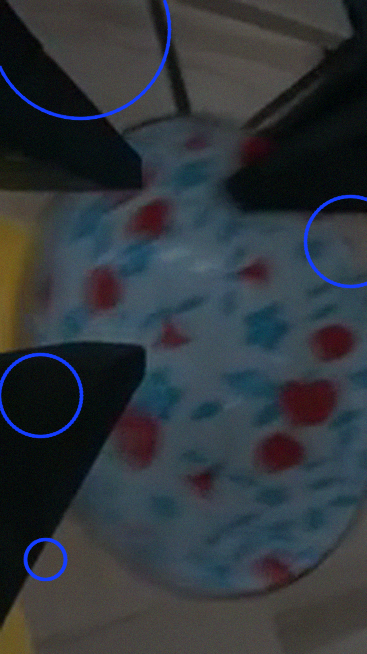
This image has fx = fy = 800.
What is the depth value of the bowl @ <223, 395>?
9.4 inches.
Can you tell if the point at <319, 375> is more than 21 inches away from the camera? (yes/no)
No.
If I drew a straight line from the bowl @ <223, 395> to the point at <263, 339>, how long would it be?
0.8 inches.
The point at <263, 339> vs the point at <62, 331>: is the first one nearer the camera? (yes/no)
No.
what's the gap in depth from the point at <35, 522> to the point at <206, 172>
5.9 inches.
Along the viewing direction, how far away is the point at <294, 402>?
9.4 inches.
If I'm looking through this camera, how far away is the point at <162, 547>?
7.6 inches.
